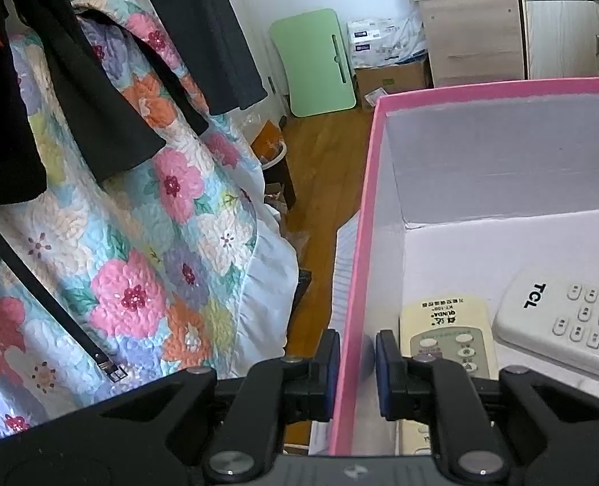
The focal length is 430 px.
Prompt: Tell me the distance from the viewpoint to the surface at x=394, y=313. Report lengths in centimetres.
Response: Its depth is about 22 centimetres.

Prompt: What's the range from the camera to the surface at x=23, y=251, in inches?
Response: Roughly 21 inches.

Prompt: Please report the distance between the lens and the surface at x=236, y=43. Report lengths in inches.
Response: It's 30 inches away.

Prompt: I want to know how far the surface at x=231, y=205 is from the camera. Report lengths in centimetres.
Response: Its depth is about 104 centimetres.

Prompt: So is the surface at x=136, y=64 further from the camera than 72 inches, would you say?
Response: no

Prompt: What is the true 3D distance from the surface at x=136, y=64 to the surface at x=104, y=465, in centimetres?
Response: They're about 94 centimetres apart.

